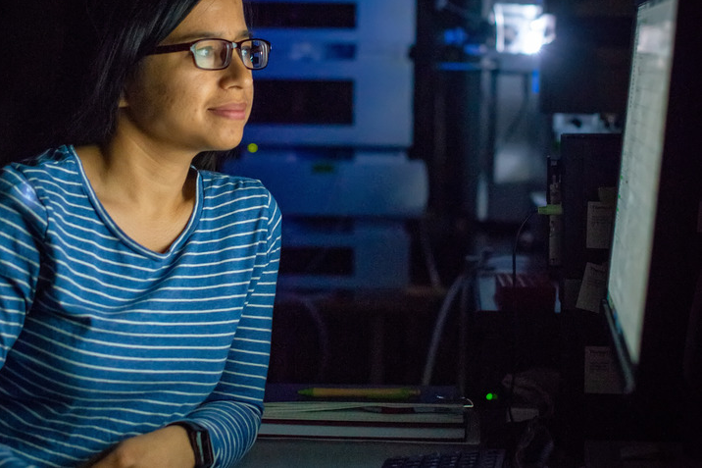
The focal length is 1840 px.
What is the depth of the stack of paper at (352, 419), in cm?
216.2
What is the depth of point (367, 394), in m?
2.21
